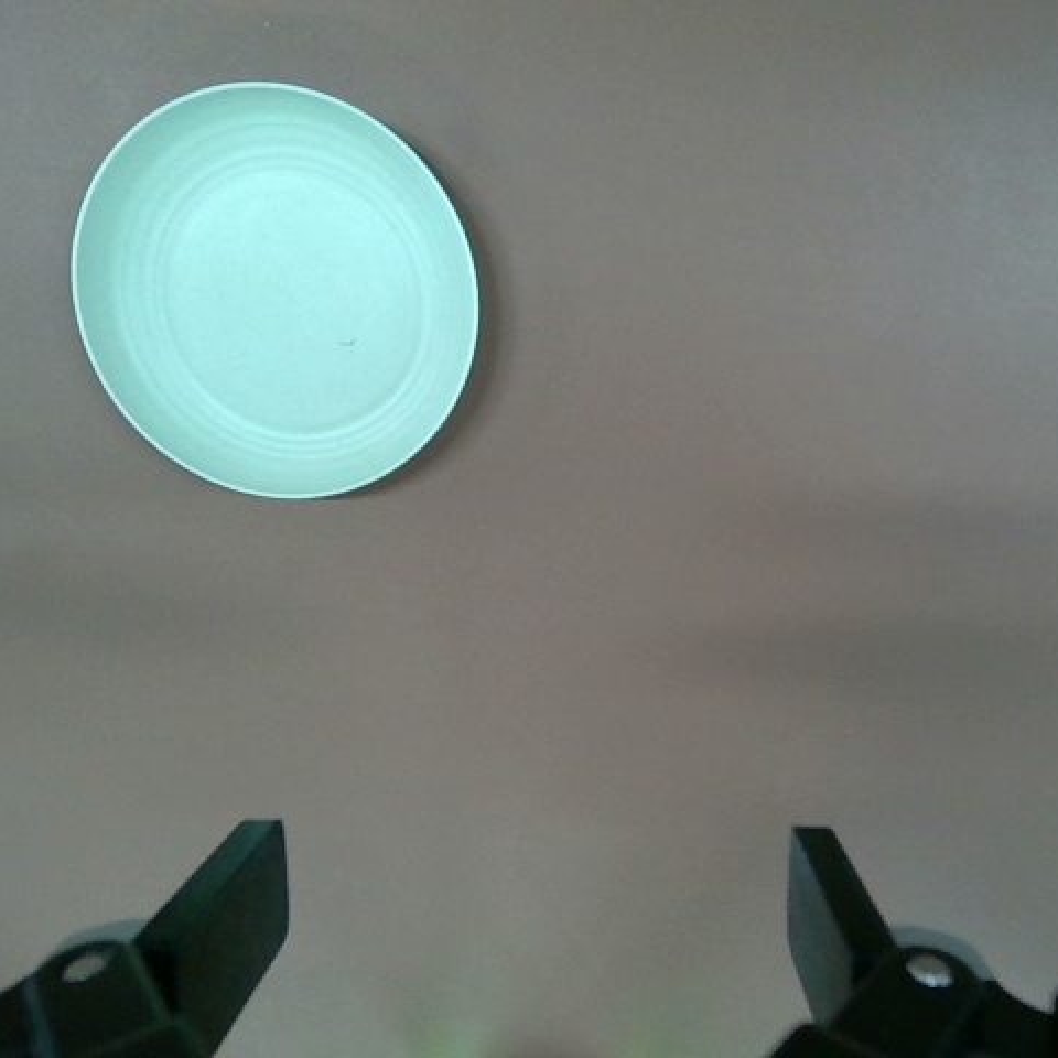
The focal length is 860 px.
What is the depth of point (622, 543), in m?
0.542
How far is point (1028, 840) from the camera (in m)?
0.605
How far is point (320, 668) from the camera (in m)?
0.561
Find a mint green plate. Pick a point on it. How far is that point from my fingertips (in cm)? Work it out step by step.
Where the fingertips would meet: pixel (546, 843), depth ≈ 16.4 cm
Mint green plate: pixel (276, 296), depth ≈ 49.6 cm
Ahead = object depth - fingertip depth = 49.6 - 16.4 = 33.2 cm
Right of the fingertips ≈ -18.0 cm
Down from the fingertips ≈ -19.8 cm
Straight-line distance = sqrt(ahead^2 + right^2 + down^2) = sqrt(33.2^2 + (-18.0)^2 + (-19.8)^2) = 42.6 cm
